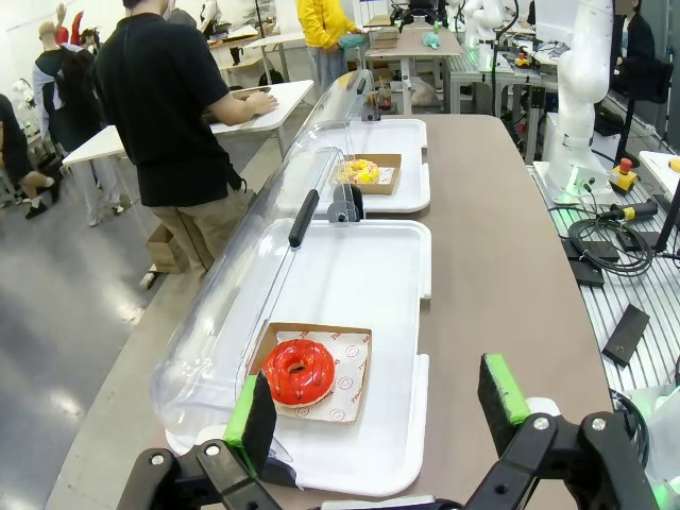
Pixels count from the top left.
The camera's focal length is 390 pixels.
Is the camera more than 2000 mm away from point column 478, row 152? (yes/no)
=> no
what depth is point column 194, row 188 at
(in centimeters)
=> 105.7 cm
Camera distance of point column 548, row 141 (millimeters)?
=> 2185 mm
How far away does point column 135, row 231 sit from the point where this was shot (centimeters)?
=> 244.5 cm
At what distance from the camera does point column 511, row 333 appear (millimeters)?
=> 492 mm
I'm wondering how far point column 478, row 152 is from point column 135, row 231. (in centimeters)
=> 236.3 cm
